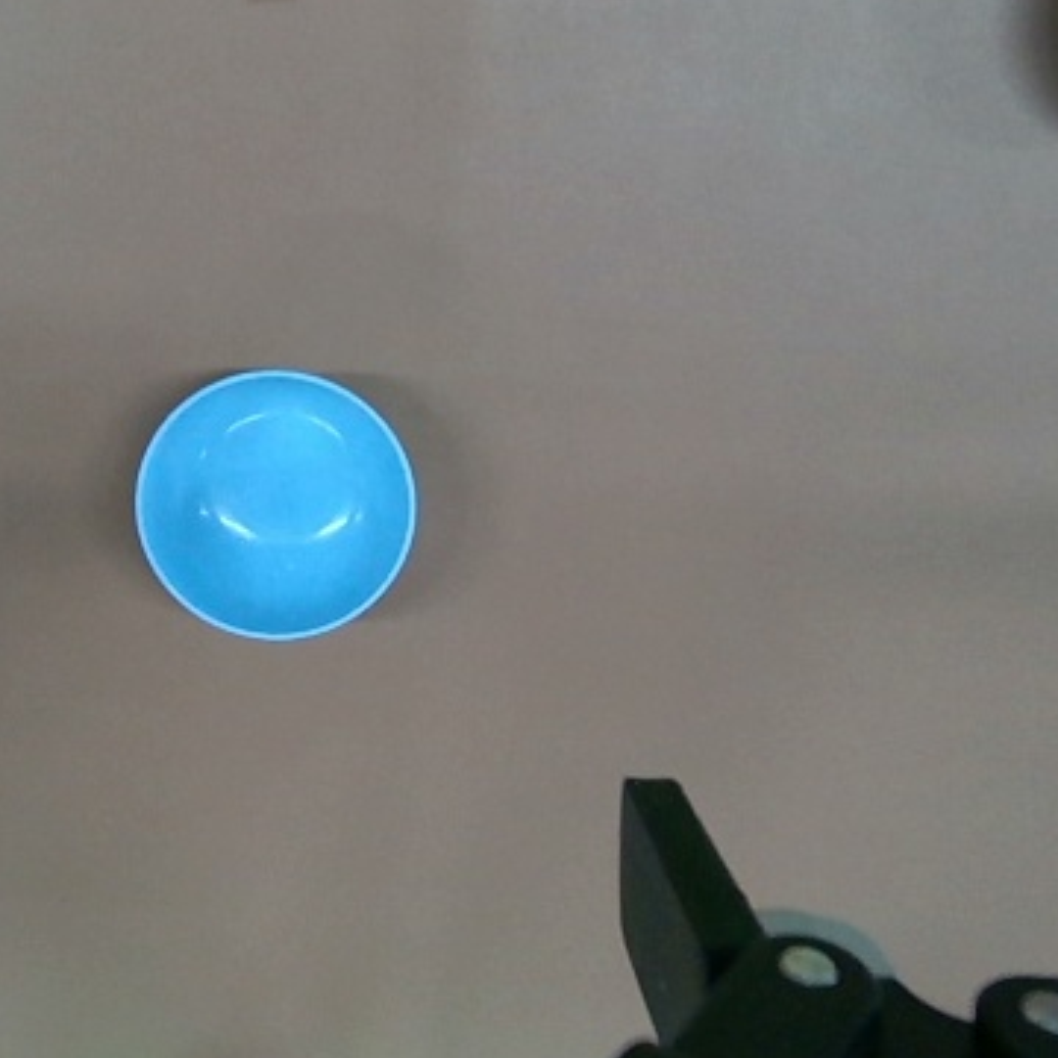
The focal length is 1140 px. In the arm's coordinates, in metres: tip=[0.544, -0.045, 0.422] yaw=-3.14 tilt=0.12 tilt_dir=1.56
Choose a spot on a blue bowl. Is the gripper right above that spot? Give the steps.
Blue bowl: pixel (277, 495)
Going straight down, the gripper lands at: (342, 319)
Error right in the image ≈ -0.034 m
Error up in the image ≈ -0.086 m
Image right, in the arm's axes = (cos(yaw), sin(yaw)) = (cos(-3.14), sin(-3.14)) = (-1.000, -0.002)
Image up, in the arm's axes = (-sin(yaw), cos(yaw)) = (0.002, -1.000)
Move = error right × image right + error up × image up = -0.034 × (-1.000, -0.002) + (-0.086) × (0.002, -1.000) = (0.034, 0.086) m
Target = tip + move = (0.544, -0.045) + (0.034, 0.086) = (0.578, 0.041) m
Length of the move = √(0.034² + 0.086²) = 0.092 m
Lined up (within 0.02 m)? 0.092 ≥ 0.02, so no
